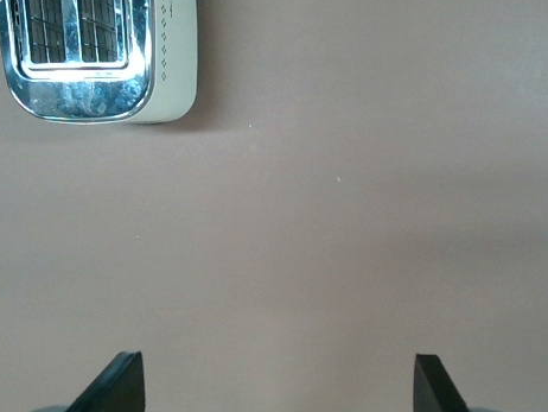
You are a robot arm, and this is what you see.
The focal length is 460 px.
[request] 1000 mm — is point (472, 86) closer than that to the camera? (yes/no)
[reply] yes
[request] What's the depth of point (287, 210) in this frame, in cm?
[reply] 64.6
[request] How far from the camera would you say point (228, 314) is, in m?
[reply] 0.685
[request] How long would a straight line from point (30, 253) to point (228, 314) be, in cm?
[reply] 30.7
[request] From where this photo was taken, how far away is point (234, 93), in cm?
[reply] 62.6
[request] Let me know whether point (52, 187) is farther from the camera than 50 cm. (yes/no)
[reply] yes
